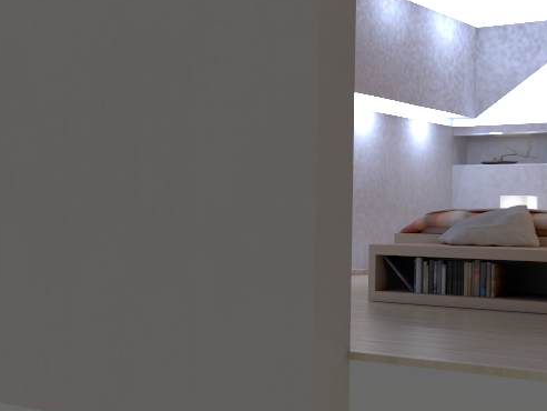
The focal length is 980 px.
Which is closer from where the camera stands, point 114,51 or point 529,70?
point 114,51

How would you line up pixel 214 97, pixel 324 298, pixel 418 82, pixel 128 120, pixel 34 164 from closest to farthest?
pixel 324 298, pixel 214 97, pixel 128 120, pixel 34 164, pixel 418 82

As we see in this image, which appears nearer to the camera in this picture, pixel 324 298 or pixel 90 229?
pixel 324 298

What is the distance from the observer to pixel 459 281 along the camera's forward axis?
503 cm

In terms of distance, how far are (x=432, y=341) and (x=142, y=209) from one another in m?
1.15

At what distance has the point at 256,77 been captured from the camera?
3.26 meters

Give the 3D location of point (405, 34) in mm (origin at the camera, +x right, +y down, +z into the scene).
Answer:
(1057, -1363, 7843)

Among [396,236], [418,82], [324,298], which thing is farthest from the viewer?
[418,82]

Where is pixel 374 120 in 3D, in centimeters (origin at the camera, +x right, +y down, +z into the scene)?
(81, -68, 790)

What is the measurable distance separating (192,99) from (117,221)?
56 centimetres

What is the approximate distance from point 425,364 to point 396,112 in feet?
17.3

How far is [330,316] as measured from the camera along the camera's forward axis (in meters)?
3.18

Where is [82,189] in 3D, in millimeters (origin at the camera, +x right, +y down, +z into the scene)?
(-721, -61, 3755)

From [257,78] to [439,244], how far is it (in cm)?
243

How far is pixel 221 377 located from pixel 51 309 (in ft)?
2.87

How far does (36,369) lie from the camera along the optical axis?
12.8ft

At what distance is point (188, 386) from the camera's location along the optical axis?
3.42 meters

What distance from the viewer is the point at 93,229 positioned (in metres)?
3.71

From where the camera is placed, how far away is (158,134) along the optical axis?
353cm

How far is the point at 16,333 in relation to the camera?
397 centimetres

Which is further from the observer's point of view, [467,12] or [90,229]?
[467,12]

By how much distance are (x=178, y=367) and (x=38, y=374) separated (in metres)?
0.74

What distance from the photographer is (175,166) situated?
3.47m
